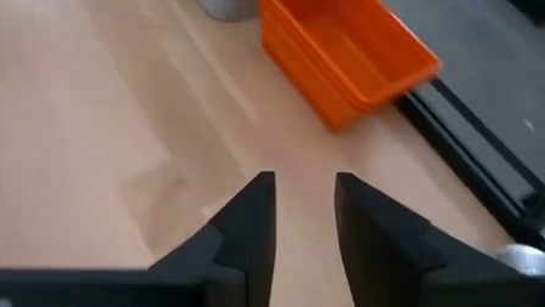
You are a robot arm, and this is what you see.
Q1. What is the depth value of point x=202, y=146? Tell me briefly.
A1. Approximately 0.343 meters.

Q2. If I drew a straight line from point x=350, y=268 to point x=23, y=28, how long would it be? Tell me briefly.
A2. About 0.391 meters.

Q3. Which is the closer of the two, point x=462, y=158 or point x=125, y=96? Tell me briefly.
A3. Point x=125, y=96 is closer.

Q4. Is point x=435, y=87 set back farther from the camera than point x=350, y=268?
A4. Yes

